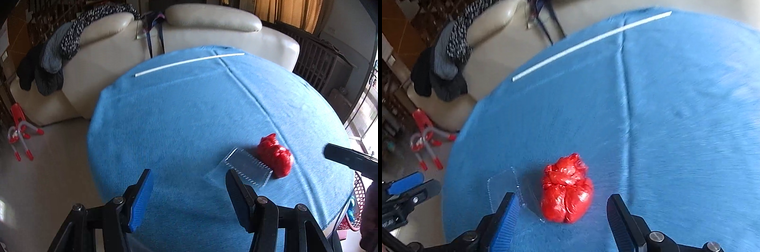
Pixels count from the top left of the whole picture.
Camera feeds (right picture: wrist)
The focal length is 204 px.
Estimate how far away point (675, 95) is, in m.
0.274
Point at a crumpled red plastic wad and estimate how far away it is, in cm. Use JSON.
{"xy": [567, 191], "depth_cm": 20.7}
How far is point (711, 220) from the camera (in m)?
0.148
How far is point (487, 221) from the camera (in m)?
0.090
